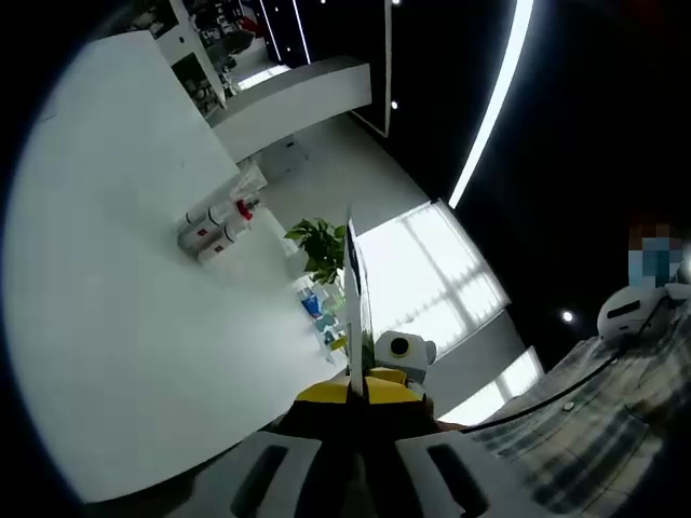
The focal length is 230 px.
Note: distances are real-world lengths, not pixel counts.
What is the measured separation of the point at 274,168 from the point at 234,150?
0.81 meters

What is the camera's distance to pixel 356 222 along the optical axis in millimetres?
2815

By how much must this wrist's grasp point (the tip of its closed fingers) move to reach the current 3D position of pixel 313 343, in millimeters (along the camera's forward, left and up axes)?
(722, 161, -226)

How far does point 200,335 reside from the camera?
264 millimetres

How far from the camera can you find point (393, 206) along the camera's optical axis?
2.86 metres

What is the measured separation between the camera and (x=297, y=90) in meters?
1.94

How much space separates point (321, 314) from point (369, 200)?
2155 millimetres

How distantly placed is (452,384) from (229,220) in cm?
270.3

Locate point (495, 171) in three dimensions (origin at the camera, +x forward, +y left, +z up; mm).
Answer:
(1955, -1507, 1099)

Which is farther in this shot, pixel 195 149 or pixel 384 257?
pixel 384 257

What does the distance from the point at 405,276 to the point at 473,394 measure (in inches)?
66.68

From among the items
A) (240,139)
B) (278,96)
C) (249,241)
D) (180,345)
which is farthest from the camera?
(240,139)

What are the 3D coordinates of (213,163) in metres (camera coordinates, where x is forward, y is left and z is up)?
(0.646, 0.524, 0.400)

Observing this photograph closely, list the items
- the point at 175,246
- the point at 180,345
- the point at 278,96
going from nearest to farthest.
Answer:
the point at 180,345, the point at 175,246, the point at 278,96

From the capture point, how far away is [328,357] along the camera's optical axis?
0.94 meters

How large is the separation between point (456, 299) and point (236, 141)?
10.741 ft

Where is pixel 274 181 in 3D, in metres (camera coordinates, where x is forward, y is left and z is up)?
(2.998, 1.185, 1.325)

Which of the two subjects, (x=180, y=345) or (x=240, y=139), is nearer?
(x=180, y=345)

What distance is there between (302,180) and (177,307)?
3100 mm

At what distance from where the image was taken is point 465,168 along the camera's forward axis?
1883mm

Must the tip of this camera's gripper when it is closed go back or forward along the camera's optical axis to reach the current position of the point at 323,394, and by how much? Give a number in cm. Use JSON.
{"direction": "back", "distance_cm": 3.6}

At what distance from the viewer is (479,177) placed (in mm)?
2220

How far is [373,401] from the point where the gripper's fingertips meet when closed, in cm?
4.8

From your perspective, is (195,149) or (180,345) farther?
(195,149)

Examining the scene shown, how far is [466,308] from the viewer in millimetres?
2482

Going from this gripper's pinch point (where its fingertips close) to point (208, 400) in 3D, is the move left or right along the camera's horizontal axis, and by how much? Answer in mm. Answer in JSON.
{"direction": "left", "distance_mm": 179}

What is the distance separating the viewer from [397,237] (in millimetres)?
2768
